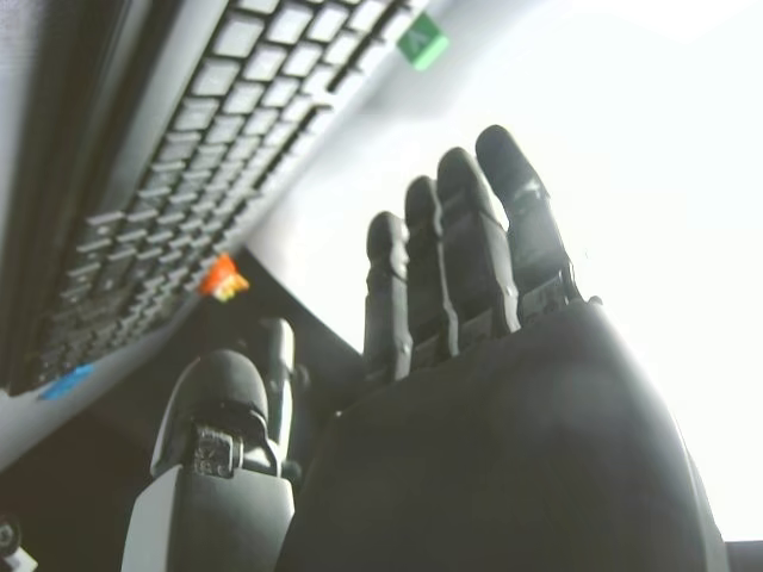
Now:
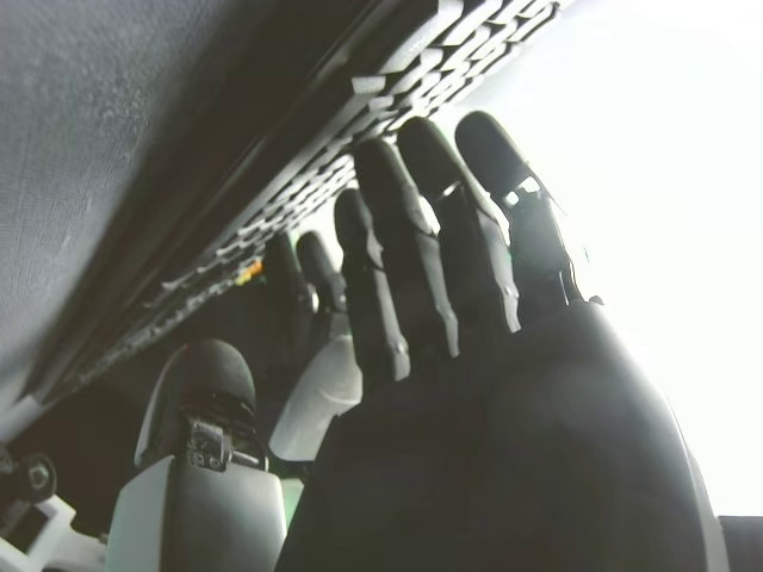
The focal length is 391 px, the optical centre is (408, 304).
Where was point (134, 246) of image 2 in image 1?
[50, 170]
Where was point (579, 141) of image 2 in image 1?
[534, 139]
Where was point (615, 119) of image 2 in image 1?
[565, 115]
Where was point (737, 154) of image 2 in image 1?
[688, 136]
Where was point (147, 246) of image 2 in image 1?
[58, 165]
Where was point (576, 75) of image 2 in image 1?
[522, 78]
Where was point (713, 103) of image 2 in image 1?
[655, 90]
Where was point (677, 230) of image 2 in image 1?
[644, 219]
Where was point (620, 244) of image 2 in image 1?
[590, 238]
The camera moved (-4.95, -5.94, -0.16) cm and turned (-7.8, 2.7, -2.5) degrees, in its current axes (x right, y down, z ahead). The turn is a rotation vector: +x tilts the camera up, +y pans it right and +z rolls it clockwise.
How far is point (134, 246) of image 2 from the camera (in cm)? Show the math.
In image 1: (50, 170)
Lens distortion: small
Corrected for the turn = (50, 170) rotated by (7.8, -2.7, 2.5) degrees = (-2, 81)
Shift in y = 81 - 246 = -165 px
Pixels from centre = 81 - 304 = -223 px
Depth = (focal length × move down - pixels from centre × move ahead) / shift = (391 × (-5.94) - (-223) × (-0.16)) / (-165) = (-2322.54 - 35.68) / (-165) = -2358.22 / (-165) = 14.3 cm
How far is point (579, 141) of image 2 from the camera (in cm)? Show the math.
In image 1: (534, 139)
Lens distortion: small
Corrected for the turn = (534, 139) rotated by (7.8, -2.7, 2.5) degrees = (531, 81)
Shift in y = 81 - 141 = -60 px
Pixels from centre = 81 - 304 = -223 px
Depth = (focal length × move down - pixels from centre × move ahead) / shift = (391 × (-5.94) - (-223) × (-0.16)) / (-60) = (-2322.54 - 35.68) / (-60) = -2358.22 / (-60) = 39.3 cm
